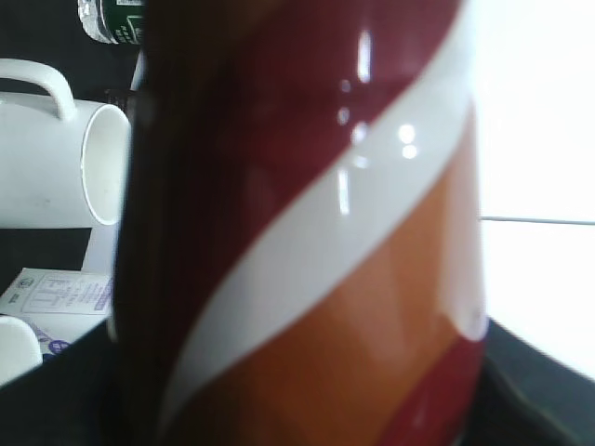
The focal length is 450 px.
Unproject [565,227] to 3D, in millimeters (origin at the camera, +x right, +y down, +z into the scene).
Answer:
(314, 25, 543)

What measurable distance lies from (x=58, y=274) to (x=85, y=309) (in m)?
0.033

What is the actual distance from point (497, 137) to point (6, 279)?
19.73 inches

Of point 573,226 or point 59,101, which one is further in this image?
point 573,226

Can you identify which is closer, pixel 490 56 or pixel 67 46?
pixel 67 46

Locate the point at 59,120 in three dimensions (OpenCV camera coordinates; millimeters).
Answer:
(-117, -42, 225)

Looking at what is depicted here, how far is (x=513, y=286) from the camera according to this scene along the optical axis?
541mm

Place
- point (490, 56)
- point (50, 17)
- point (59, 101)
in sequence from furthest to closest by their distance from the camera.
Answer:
point (490, 56)
point (50, 17)
point (59, 101)

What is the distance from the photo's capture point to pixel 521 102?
53.7 cm

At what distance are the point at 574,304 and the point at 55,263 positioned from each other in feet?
1.782

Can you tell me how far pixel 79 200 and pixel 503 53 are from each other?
0.490 meters

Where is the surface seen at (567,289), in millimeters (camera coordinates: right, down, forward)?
(312, 97, 537)

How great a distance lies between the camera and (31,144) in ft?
0.726

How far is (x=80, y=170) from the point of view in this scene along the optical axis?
0.223 meters

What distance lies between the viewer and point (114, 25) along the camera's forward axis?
13.69 inches

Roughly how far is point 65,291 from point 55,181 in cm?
8.0

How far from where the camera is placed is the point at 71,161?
222 mm

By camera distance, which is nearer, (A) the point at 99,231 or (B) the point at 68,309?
(B) the point at 68,309

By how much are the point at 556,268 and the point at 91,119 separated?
0.524 metres

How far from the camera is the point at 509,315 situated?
1.775 feet

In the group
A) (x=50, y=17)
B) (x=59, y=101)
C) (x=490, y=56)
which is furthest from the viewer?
(x=490, y=56)

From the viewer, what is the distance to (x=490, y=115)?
1.762ft

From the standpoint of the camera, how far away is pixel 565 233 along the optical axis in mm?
541
